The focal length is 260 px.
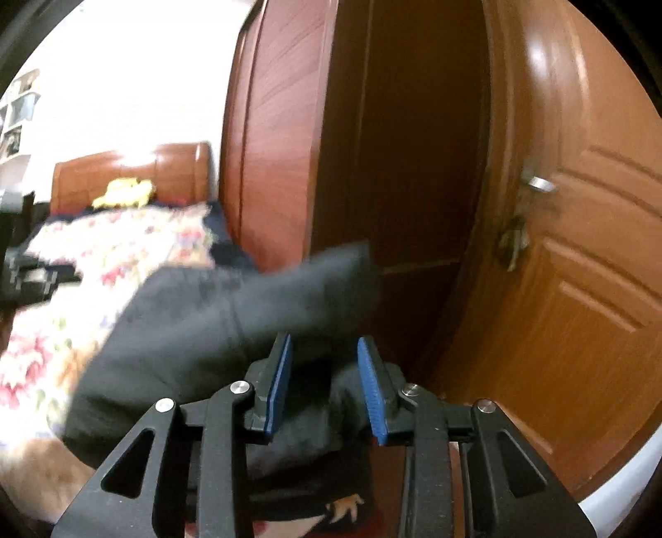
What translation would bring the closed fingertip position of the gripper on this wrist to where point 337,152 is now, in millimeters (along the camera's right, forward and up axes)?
(22, 267, 242)

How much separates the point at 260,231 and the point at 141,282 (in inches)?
15.66

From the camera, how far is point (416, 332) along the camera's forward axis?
724 millimetres

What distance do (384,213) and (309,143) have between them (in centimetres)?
20.1

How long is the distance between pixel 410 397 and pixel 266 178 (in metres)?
0.704

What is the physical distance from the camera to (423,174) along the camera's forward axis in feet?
1.626

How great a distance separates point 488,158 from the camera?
1.901ft

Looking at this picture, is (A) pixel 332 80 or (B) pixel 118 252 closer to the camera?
(A) pixel 332 80

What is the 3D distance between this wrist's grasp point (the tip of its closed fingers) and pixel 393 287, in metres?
0.481

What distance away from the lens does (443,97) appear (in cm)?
43.9

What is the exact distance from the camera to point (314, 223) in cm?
43.9

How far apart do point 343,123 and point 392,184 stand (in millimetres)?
157

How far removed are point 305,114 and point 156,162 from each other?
1720 millimetres

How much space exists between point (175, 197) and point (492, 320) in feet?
6.717

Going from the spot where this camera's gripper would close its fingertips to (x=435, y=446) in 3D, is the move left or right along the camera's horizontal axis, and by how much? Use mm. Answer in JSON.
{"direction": "right", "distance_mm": 28}

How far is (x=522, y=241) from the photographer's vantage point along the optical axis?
0.527 m

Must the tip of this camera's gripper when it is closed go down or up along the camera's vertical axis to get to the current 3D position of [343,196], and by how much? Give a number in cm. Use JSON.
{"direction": "up", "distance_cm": 17.4}

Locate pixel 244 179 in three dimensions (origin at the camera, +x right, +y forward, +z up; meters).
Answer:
(-0.312, 0.925, 0.375)

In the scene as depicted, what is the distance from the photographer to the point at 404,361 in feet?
2.512

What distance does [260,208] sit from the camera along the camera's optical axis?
0.742 m

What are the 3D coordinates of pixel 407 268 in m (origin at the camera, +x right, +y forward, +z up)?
(0.199, 0.583, 0.015)

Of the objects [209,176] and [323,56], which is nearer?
[323,56]

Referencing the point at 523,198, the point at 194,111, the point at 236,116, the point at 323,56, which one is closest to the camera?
the point at 323,56

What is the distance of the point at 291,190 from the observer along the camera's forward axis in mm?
523

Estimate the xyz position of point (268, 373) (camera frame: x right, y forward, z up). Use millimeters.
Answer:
(-20, 87, -36)

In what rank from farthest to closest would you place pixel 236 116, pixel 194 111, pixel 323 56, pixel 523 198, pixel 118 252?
1. pixel 194 111
2. pixel 236 116
3. pixel 118 252
4. pixel 523 198
5. pixel 323 56
